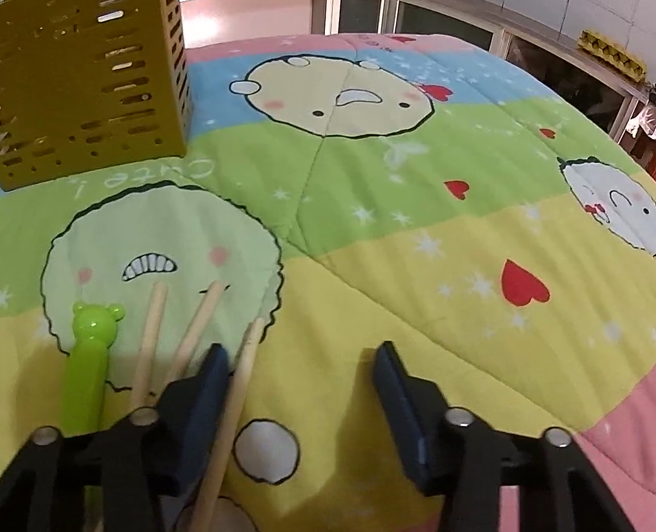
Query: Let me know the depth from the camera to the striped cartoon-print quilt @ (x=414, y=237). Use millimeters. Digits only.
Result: 160
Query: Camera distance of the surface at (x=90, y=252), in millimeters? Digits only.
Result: 142
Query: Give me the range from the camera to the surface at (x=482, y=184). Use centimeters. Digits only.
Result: 18.6
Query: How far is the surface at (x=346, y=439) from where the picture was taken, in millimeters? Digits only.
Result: 107
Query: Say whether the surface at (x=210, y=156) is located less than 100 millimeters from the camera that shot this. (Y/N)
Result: N.
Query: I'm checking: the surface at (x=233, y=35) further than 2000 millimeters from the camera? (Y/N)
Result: N.
